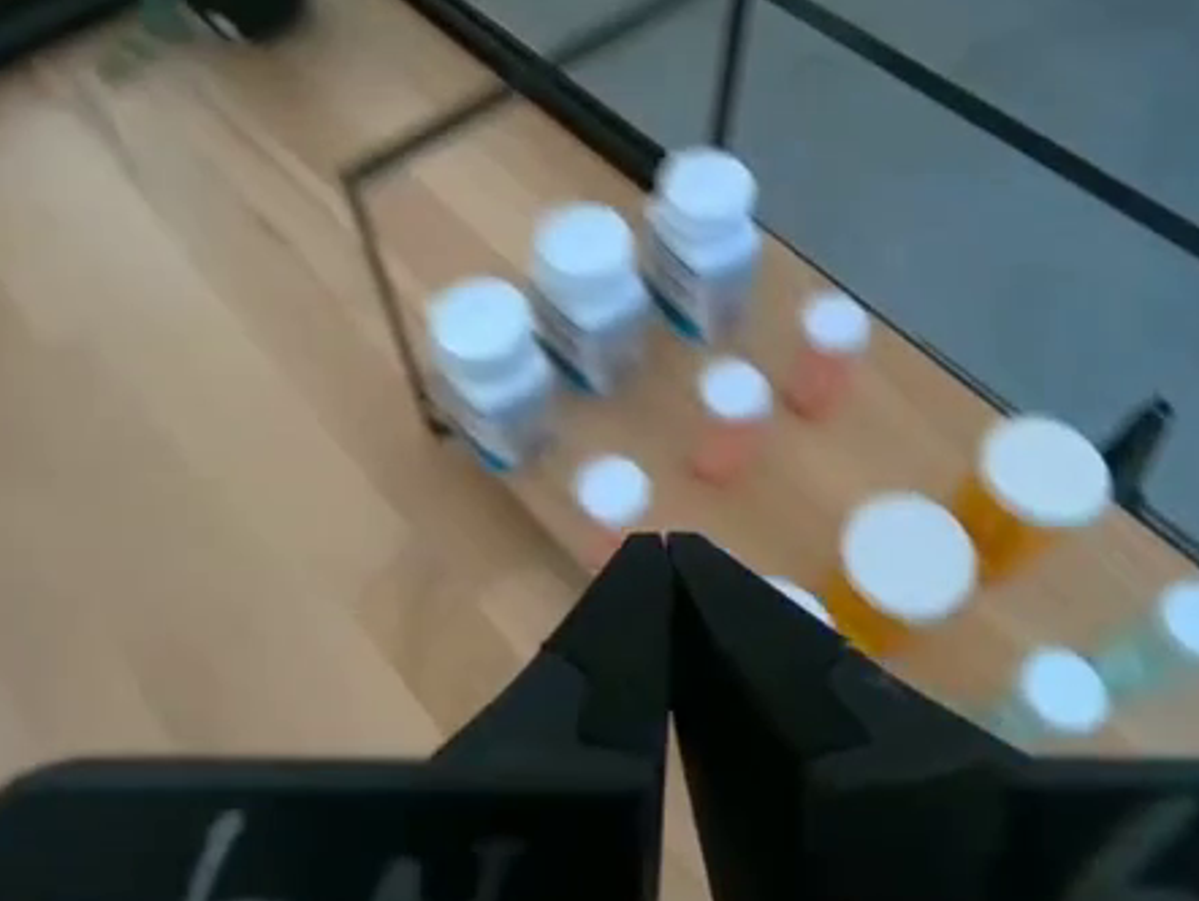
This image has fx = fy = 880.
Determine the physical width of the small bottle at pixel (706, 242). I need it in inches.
1.8 in
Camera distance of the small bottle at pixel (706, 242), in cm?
38.0 cm
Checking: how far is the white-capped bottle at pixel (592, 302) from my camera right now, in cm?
36.3 cm
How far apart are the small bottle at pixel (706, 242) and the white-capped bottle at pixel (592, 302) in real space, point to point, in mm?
59 mm
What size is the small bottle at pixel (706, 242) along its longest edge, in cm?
8.8 cm
